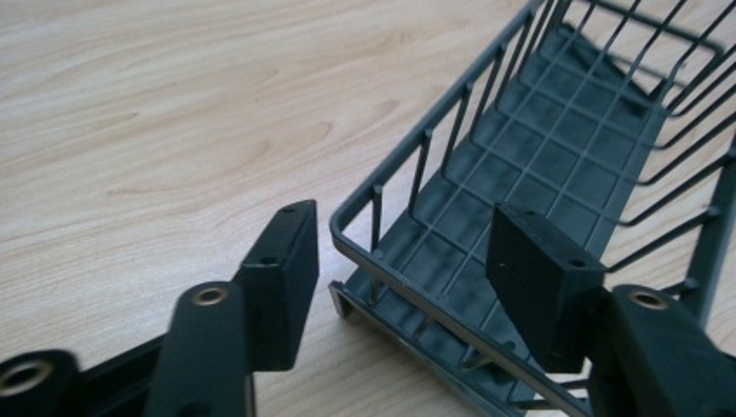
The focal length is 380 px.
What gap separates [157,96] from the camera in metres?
0.260

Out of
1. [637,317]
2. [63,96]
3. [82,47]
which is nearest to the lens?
[637,317]

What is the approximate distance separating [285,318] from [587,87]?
27.5 centimetres

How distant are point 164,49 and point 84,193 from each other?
128mm

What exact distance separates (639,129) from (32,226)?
1.239 ft

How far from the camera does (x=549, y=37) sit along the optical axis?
273mm

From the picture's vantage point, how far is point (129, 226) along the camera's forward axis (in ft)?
0.696

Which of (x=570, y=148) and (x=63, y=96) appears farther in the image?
(x=63, y=96)

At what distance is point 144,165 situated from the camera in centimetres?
23.2

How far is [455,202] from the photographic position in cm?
22.0

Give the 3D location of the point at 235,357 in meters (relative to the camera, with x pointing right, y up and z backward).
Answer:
(-0.020, -0.022, -0.055)

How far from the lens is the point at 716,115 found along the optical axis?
265 mm

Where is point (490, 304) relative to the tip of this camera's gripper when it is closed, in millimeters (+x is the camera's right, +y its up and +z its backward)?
(53, -42, -78)

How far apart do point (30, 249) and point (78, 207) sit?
0.031 m

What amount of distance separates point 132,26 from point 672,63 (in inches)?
16.66

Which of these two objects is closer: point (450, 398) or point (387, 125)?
point (450, 398)

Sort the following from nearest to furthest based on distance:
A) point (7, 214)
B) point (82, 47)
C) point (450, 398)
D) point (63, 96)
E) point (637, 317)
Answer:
point (637, 317) → point (450, 398) → point (7, 214) → point (63, 96) → point (82, 47)

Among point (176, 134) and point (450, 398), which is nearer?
point (450, 398)

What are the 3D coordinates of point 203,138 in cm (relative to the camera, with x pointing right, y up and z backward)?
(-10.7, 4.6, -24.4)

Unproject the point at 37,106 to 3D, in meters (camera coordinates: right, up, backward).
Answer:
(-0.223, 0.069, -0.252)

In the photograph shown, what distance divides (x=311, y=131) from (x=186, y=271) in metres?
0.114

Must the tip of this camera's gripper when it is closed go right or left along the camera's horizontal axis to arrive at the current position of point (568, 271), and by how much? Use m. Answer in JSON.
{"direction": "right", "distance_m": 0.028}

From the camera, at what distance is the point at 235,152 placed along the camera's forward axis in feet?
0.785

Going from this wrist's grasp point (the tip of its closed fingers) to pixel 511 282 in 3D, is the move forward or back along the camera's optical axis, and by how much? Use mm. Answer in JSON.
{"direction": "back", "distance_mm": 23}

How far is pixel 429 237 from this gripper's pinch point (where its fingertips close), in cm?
9.8

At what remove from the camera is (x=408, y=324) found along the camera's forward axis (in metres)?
0.180

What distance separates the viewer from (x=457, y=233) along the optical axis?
8.30 inches
